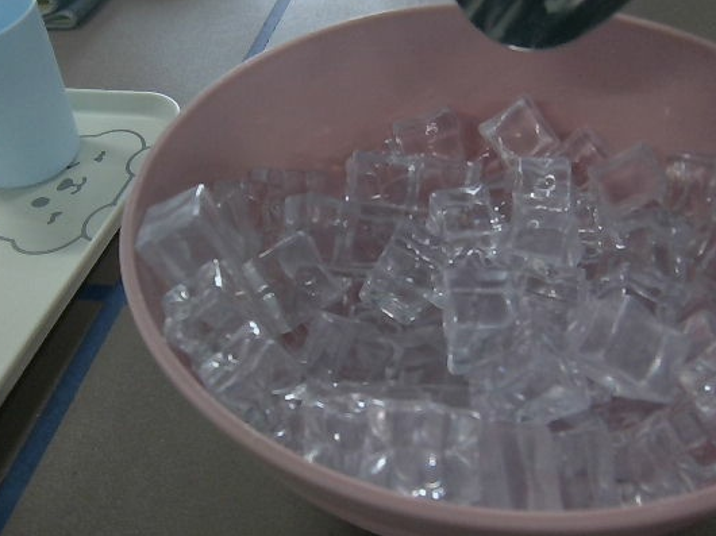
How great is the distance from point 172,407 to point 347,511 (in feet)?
0.427

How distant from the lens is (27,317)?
0.903 ft

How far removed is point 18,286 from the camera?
0.949ft

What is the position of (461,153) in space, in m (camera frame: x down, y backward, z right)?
(-0.044, -0.245, 0.040)

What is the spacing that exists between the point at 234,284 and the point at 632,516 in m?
0.107

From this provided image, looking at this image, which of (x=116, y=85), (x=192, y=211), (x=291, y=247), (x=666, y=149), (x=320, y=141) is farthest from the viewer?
(x=116, y=85)

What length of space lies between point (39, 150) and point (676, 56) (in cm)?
30.0

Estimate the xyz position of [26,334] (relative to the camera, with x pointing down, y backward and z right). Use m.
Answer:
(0.028, -0.267, -0.142)

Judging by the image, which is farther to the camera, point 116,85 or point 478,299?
point 116,85

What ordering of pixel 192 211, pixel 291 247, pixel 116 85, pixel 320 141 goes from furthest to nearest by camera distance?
pixel 116 85 → pixel 320 141 → pixel 291 247 → pixel 192 211

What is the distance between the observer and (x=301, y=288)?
197mm

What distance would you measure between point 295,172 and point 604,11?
0.374 feet

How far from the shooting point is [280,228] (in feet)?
0.714

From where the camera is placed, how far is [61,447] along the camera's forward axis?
9.07 inches

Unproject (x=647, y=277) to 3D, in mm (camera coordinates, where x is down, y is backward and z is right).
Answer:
(3, -190, 87)

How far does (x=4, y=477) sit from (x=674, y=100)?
27.1cm

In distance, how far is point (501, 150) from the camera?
24.0cm

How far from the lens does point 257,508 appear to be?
0.209 metres

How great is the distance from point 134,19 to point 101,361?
1.069 feet

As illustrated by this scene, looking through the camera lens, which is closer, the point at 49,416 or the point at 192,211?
the point at 192,211

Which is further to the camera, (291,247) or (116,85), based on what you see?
(116,85)

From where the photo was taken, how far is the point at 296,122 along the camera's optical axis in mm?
239

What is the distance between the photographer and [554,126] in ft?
0.785
